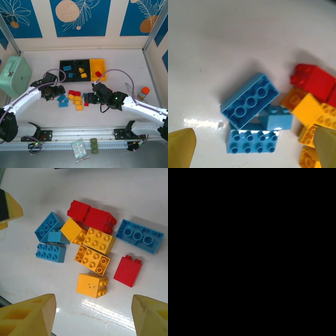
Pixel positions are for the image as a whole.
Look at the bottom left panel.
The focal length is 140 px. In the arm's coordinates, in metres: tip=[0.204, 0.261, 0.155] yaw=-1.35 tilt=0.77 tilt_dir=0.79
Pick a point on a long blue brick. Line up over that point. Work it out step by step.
Long blue brick: pixel (140, 235)
Going straight down, the gripper lands at: (132, 286)
Gap right in the image ≈ 0.015 m
Gap up in the image ≈ 0.075 m
Image right, in the arm's axes = (cos(yaw), sin(yaw)) = (cos(-1.35), sin(-1.35)) = (0.219, -0.976)
Image up, in the arm's axes = (-sin(yaw), cos(yaw)) = (0.976, 0.219)
Move = gap right × image right + gap up × image up = 0.015 × (0.219, -0.976) + 0.075 × (0.976, 0.219) = (0.076, 0.002) m
New position = tip + move = (0.204, 0.261) + (0.076, 0.002) = (0.280, 0.263) m
Length of the move = √(0.076² + 0.002²) = 0.076 m
Lined up to begin with (within 0.02 m)? 0.076 ≥ 0.02, so no
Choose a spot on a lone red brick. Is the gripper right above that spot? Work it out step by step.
Lone red brick: pixel (128, 271)
Going straight down, the gripper lands at: (132, 286)
Gap right in the image ≈ -0.005 m
Gap up in the image ≈ 0.023 m
Image right, in the arm's axes = (cos(yaw), sin(yaw)) = (cos(-1.35), sin(-1.35)) = (0.219, -0.976)
Image up, in the arm's axes = (-sin(yaw), cos(yaw)) = (0.976, 0.219)
Move = gap right × image right + gap up × image up = -0.005 × (0.219, -0.976) + 0.023 × (0.976, 0.219) = (0.021, 0.010) m
New position = tip + move = (0.204, 0.261) + (0.021, 0.010) = (0.225, 0.271) m
Length of the move = √(0.021² + 0.010²) = 0.023 m
Lined up (within 0.02 m)? 0.023 ≥ 0.02, so no
